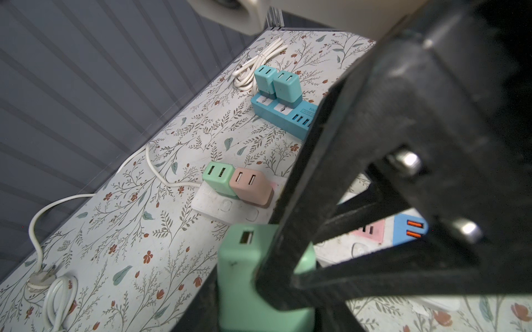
If the image were displayed upside down on a monitor, which of the plug or the teal strip would a viewer see further down the screen? Answer: The teal strip.
If fog creeps into the image from the top edge, which of the plug or the teal strip is swallowed first? Answer: The teal strip.
